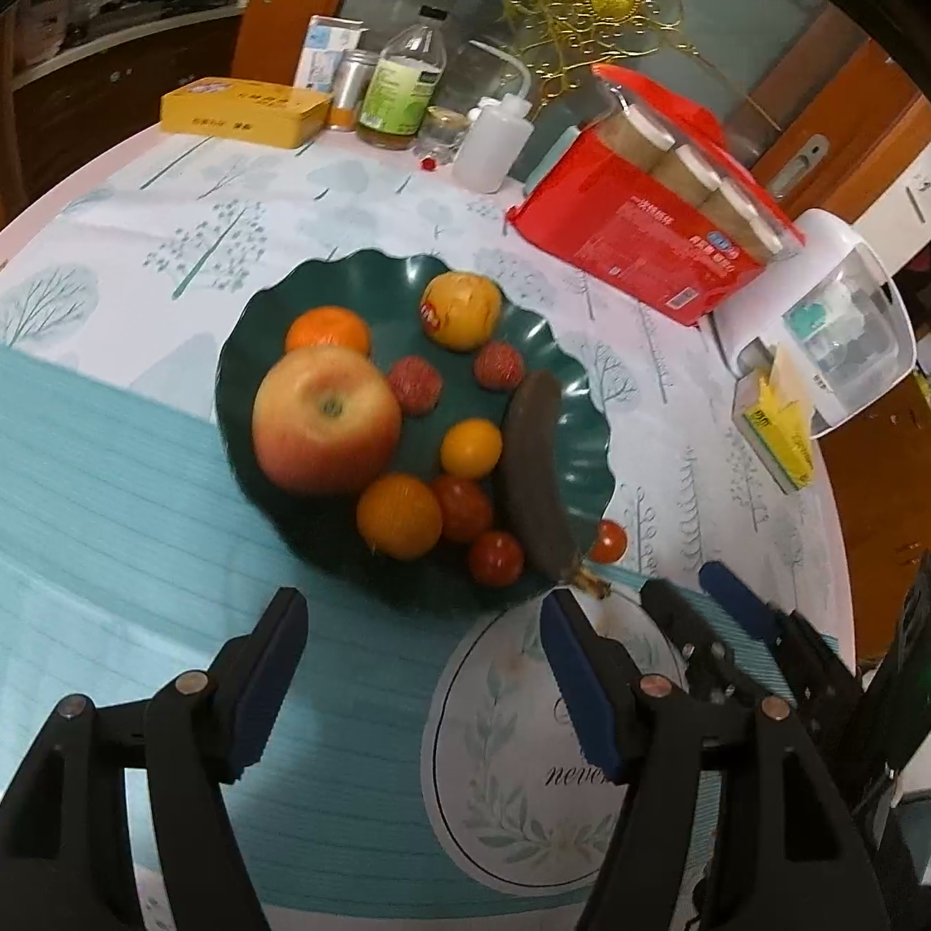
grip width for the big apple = 65mm.
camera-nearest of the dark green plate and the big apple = The big apple.
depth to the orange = 217mm.
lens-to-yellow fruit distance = 248mm.
